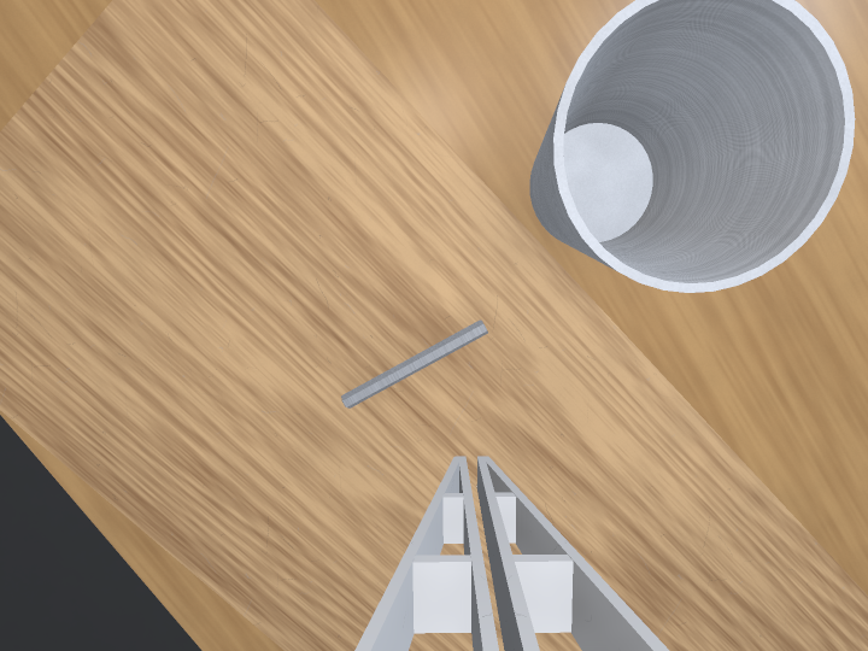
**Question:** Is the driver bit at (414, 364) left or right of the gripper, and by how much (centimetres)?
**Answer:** To line the gripper up with the driver bit at (414, 364), it needs to move 2.2 centimetres to the left.

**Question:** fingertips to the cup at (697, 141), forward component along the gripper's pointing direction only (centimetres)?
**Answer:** Only counting the approach direction, the cup at (697, 141) is forward of the fingertip plane by 7.1 centimetres.

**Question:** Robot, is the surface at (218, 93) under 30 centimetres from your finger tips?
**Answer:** yes

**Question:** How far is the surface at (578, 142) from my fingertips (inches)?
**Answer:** The surface at (578, 142) is located 6.8 inches from the end effector's fingertips.

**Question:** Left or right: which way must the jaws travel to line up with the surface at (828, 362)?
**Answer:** From the hand's current position, the surface at (828, 362) is to the right.

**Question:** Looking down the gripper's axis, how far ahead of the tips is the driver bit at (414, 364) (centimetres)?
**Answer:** The forward offset of the driver bit at (414, 364) from the gripper's fingertips along the approach axis is 10.4 centimetres.

